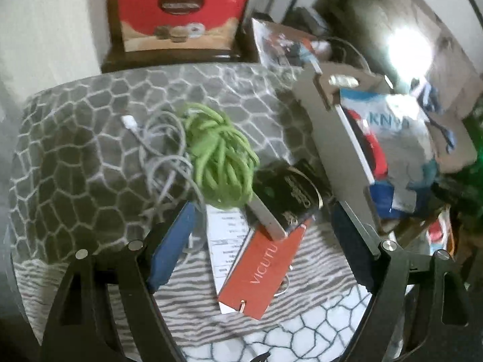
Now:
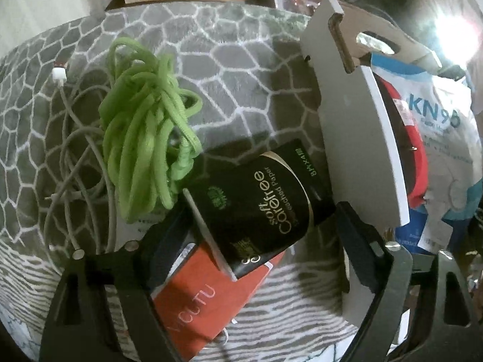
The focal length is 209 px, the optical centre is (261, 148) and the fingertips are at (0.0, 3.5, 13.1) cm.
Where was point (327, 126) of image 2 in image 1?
[319, 144]
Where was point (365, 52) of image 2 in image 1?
[336, 88]
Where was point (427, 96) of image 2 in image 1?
[382, 111]
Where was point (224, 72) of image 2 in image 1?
[252, 116]
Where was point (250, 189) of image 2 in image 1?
[285, 186]
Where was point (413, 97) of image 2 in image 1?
[371, 114]
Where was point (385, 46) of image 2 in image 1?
[350, 79]
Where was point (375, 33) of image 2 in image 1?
[342, 73]
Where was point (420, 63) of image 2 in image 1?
[375, 89]
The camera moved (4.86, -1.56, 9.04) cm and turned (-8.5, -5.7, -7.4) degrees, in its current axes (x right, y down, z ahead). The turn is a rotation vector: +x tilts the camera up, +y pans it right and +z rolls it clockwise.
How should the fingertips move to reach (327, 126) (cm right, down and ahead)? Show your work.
Match in image 1: (319, 144)
Lens distortion: small
Without the rotation = (319, 144) rotated by (8.5, 5.7, 7.4) degrees = (345, 121)
Disparity in x = 345 - 327 = 18 px
Pixels from centre = 345 - 261 = 84 px
Depth = (focal length * move right - pixels from centre * move ahead) / disparity = (209 * 4.86 - 84 * 9.04) / 18 = (1015.74 - 759.36) / 18 = 256.38 / 18 = 14.2 cm
Right of the camera ≈ 4.7 cm
Down from the camera ≈ -1.6 cm
From the fingertips = (right, down, depth) - fingertips = (4.7, -1.6, 14.2) - (0.0, 3.5, 13.1) = (4.7, -5.1, 1.1) cm
Between the fingers? no
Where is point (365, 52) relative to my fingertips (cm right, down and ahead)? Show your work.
Match in image 1: (336, 88)
Lens distortion: too large to triangulate
Depth ≈ 19.1 cm
Right of the camera ≈ 11.5 cm
Down from the camera ≈ -10.6 cm
From the fingertips = (right, down, depth) - fingertips = (11.5, -10.6, 19.1) - (0.0, 3.5, 13.1) = (11.5, -14.1, 6.0) cm
Between the fingers? no
